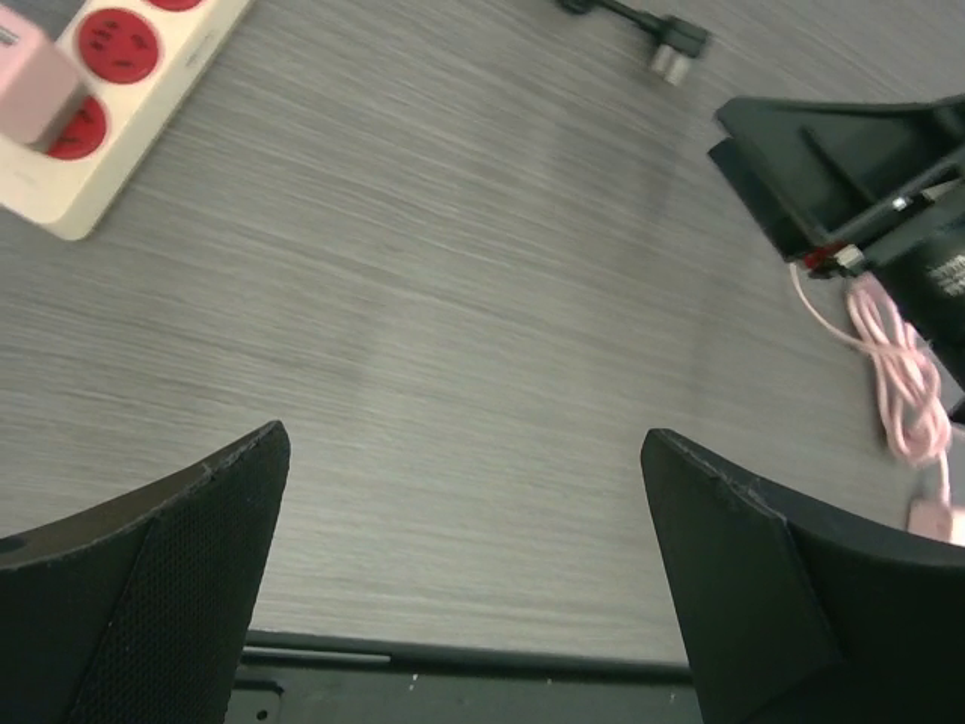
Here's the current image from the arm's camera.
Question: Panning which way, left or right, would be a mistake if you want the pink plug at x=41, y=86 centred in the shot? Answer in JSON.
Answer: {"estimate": "right"}

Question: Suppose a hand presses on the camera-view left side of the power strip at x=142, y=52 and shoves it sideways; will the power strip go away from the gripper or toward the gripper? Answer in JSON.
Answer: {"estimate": "toward the gripper"}

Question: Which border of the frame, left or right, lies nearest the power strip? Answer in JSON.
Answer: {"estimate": "left"}

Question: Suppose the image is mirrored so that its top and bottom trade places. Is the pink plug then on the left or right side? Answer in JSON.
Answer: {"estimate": "left"}

